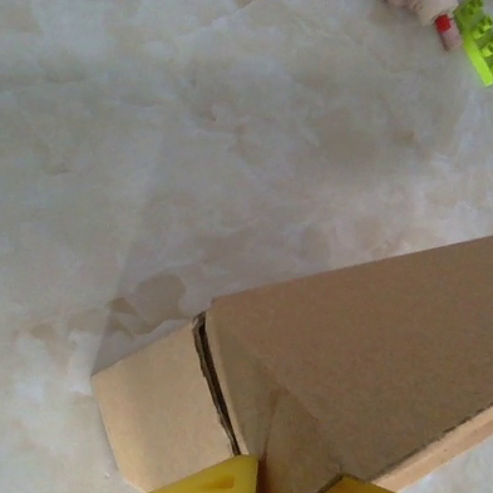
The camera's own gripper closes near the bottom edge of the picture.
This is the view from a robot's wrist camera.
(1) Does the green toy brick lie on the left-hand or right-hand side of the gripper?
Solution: Should be right.
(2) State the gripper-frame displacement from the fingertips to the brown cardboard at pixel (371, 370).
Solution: 0.7 inches right, 0.9 inches up and 0.1 inches forward to reach the brown cardboard at pixel (371, 370).
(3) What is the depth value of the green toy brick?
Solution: It's roughly 15.2 inches from the lens.
